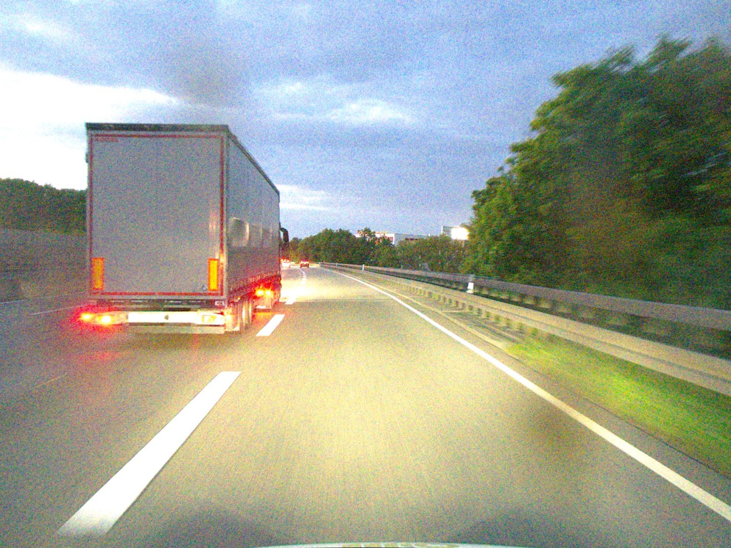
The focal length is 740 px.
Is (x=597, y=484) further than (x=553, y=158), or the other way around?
(x=553, y=158)

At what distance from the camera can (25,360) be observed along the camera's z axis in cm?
1203

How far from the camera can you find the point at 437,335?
16.4 meters

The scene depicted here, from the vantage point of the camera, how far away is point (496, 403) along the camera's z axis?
8.42 m

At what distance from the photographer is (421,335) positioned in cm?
1645

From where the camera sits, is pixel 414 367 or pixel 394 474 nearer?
pixel 394 474

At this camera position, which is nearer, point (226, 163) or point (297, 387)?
point (297, 387)

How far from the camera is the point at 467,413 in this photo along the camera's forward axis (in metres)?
7.84

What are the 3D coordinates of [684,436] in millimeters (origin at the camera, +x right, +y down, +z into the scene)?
(2913, 1417, 6769)

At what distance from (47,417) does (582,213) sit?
27664mm

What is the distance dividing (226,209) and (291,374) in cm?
377

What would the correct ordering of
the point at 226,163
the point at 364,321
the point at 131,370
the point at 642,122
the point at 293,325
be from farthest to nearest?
the point at 642,122 → the point at 364,321 → the point at 293,325 → the point at 226,163 → the point at 131,370

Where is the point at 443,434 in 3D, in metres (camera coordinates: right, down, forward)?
(0.73, 1.43, 6.92)

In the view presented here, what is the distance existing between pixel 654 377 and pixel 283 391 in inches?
174

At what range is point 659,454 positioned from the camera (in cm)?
615

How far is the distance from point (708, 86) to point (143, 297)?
1836 cm

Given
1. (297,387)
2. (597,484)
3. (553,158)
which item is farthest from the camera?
(553,158)

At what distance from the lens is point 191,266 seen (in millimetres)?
12025

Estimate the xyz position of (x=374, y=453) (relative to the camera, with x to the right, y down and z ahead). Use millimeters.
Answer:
(75, 1430, 6172)

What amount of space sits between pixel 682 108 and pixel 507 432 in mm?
20364

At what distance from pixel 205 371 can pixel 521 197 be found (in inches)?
935

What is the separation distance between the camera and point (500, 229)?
117ft

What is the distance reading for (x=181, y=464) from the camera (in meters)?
5.76
